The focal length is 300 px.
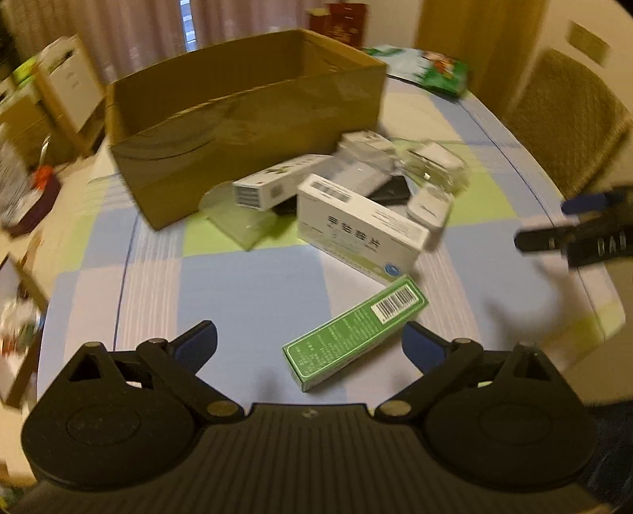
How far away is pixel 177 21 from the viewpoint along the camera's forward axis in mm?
1028

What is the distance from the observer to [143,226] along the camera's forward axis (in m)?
0.31

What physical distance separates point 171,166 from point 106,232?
14.3 cm

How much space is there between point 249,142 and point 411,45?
2.462 ft

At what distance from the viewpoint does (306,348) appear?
7.45 inches

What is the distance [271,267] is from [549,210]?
42.8cm

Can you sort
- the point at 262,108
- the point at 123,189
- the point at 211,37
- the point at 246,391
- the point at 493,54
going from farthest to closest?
the point at 211,37
the point at 493,54
the point at 123,189
the point at 262,108
the point at 246,391

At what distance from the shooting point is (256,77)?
1.425ft

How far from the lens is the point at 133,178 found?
243mm

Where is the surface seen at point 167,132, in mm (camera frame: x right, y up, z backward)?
(-130, 109, -231)

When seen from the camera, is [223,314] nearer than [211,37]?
Yes

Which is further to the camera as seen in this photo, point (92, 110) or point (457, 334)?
point (92, 110)

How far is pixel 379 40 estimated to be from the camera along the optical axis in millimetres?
895

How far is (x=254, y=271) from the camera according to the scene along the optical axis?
0.28 m

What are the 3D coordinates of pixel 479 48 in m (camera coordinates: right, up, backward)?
(0.548, 0.660, -0.662)

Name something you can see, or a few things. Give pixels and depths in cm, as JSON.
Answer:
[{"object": "white medicine box", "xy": [362, 227], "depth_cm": 24.1}, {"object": "green carton", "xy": [354, 332], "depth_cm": 19.6}]

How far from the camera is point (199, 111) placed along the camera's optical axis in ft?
0.77

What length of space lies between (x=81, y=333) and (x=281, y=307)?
220mm
